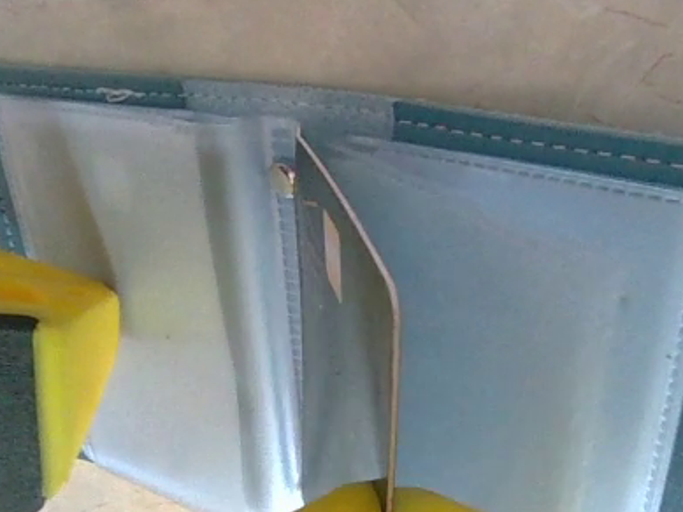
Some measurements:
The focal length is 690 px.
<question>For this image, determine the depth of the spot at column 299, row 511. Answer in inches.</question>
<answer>3.2 in</answer>
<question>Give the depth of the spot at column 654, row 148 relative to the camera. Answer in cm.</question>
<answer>9.1 cm</answer>
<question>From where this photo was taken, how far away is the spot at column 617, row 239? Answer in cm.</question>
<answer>9.7 cm</answer>
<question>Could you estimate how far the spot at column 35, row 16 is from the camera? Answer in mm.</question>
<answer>136 mm</answer>
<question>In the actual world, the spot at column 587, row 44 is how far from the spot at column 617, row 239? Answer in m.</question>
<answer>0.027 m</answer>
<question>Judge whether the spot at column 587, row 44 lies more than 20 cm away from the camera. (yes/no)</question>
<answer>No</answer>
